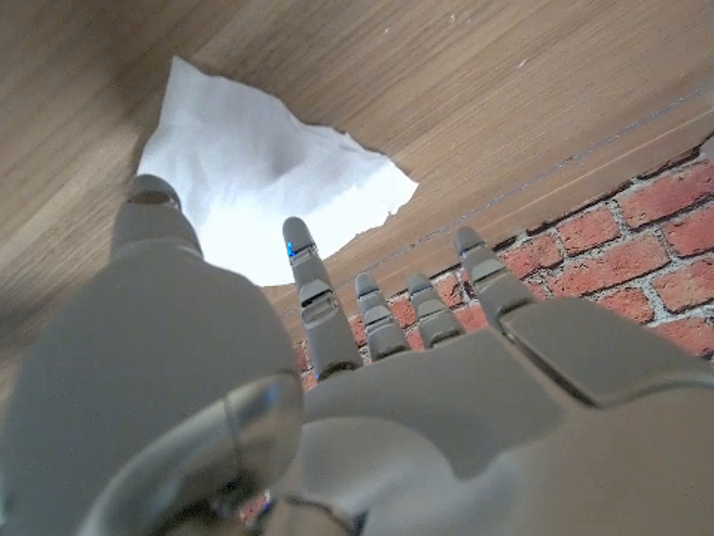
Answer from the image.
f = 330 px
depth diff point (601, 231) - point (536, 91) = 36.5 cm.
point (598, 270) behind point (320, 40) (depth) = 45.6 cm.
camera-to-point (55, 45) distance = 10.7 cm.
Euclidean distance point (55, 45) to point (320, 40) = 9.2 cm.
camera depth of point (601, 32) = 20.8 cm.
point (327, 146) camera depth = 20.1 cm.
range point (598, 270) to point (601, 32) = 49.9 cm.
